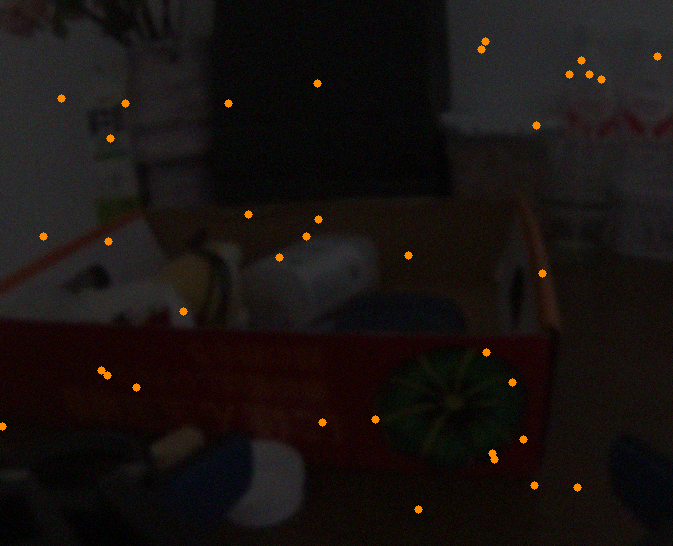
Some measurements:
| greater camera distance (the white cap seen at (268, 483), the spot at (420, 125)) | spot at (420, 125) |
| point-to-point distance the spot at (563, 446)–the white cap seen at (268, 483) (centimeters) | 13.5 |
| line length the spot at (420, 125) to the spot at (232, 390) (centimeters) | 37.0 |
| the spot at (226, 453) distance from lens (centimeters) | 11.7 |
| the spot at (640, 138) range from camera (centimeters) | 49.7 |
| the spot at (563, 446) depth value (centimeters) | 22.9 |
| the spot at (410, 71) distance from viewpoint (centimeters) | 50.3 |
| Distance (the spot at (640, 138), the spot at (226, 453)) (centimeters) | 54.0 |
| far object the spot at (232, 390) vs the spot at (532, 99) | spot at (532, 99) |
